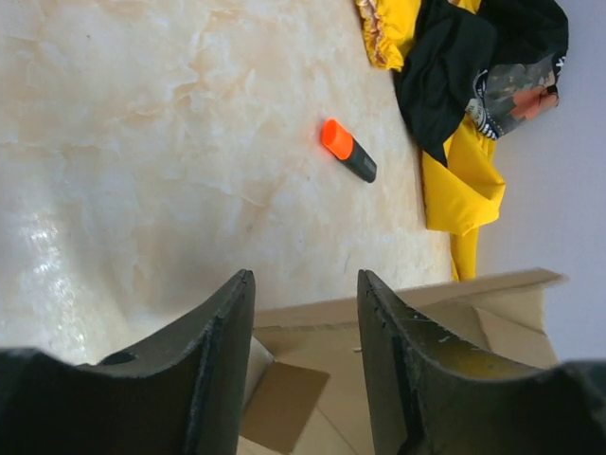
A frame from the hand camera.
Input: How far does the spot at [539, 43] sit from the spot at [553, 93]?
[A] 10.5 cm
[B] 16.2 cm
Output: [A] 10.5 cm
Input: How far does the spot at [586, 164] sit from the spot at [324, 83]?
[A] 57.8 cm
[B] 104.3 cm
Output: [A] 57.8 cm
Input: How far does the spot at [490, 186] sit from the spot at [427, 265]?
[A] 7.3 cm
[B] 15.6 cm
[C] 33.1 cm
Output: [B] 15.6 cm
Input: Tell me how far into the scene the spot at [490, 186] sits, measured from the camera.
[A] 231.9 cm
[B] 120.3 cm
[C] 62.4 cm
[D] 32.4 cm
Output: [C] 62.4 cm
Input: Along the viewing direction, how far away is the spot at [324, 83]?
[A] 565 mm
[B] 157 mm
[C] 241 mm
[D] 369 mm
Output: [D] 369 mm
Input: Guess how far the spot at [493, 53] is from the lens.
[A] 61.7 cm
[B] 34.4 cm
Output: [A] 61.7 cm
